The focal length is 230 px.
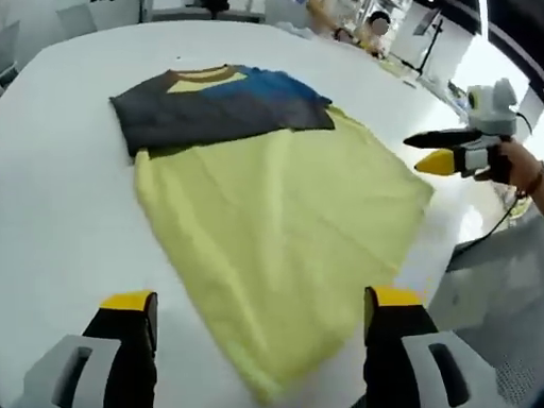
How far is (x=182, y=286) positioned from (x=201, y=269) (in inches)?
0.77

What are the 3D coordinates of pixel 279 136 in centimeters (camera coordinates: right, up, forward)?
(1.1, 8.5, 27.7)

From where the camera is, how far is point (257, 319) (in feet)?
0.476

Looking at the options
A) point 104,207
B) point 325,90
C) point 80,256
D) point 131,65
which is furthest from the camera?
point 325,90

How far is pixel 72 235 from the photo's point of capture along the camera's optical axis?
13.3 centimetres

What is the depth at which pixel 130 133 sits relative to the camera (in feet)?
0.676

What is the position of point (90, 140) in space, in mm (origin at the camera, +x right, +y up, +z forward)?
(-212, 71, 193)

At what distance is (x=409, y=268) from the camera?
20.8 cm

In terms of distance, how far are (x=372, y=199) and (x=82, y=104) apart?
435mm

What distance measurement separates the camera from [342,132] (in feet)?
1.103

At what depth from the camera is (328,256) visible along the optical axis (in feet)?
0.632

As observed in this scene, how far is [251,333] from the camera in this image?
138 mm

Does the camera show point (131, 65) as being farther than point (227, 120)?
Yes

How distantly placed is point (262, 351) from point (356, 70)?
0.890 metres

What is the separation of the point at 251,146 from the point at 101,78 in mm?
335

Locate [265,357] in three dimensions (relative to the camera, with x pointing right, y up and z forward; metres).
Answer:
(-0.003, -0.106, 0.129)

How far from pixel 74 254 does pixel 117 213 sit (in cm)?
5.4

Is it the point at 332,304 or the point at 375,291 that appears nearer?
the point at 375,291

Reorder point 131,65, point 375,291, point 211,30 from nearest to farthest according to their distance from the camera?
point 375,291 → point 131,65 → point 211,30

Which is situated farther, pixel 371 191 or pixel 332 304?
pixel 371 191

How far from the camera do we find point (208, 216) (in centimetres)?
18.3

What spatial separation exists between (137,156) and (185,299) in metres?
0.147

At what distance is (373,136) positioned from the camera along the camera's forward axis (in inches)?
14.33
